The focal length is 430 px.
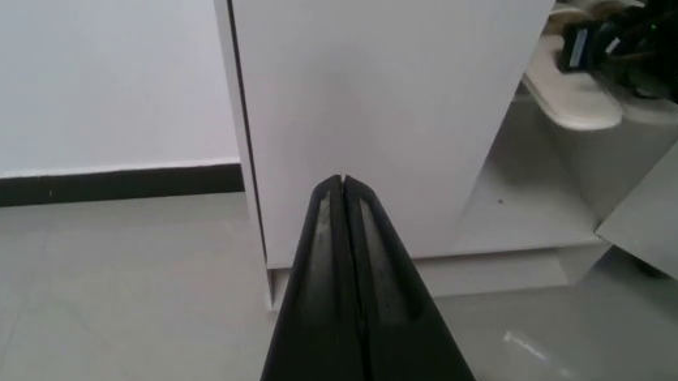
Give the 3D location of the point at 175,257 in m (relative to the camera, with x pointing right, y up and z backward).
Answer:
(-0.231, -0.094, -0.575)

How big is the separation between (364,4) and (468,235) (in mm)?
320

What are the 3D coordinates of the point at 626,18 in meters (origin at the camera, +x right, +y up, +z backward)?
(0.213, 0.127, -0.335)

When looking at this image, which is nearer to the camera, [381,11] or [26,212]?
[381,11]

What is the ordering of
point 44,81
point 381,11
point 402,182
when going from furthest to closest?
point 44,81, point 402,182, point 381,11

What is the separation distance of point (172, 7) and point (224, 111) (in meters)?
0.141

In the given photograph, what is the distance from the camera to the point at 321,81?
0.291m

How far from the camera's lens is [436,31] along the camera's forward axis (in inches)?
11.01

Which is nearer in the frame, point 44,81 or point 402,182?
point 402,182

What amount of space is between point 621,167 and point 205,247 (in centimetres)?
51.6

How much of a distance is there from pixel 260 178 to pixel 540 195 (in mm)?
368

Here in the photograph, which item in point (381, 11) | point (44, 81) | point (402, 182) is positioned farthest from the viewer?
point (44, 81)

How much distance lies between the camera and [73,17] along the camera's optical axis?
442mm

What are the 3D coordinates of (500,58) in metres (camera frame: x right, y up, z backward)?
(0.109, 0.090, -0.302)

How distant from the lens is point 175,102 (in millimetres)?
532

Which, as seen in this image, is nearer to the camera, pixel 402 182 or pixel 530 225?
pixel 402 182

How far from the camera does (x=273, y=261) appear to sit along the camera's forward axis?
440mm

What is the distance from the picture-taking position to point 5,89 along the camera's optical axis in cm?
48.5

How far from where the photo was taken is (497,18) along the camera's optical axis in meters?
0.281

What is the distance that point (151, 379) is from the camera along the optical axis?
0.479 metres

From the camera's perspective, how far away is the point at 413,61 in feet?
0.962

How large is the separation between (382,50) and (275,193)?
0.149 m

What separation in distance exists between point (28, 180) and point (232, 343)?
37.9 cm
